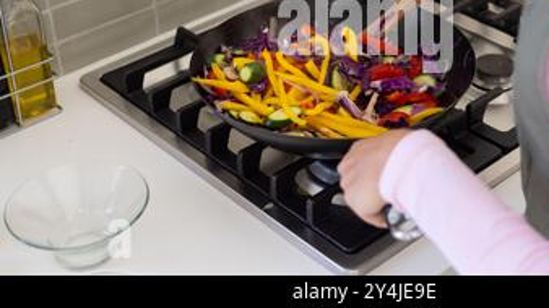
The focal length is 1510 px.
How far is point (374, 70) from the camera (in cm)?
175.0
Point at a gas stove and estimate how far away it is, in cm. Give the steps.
Location: (309, 179)
Edge pixels: (159, 146), (510, 75)
Span in pixels = √((510 − 159)² + (146 − 75)²) = 358 px
Actual span ≈ 40.1 cm
Depth = focal length × actual span ÷ span in pixels = 1510 × 40.1 ÷ 358 = 169.1 cm
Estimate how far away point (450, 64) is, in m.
1.754
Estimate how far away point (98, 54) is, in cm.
186.5
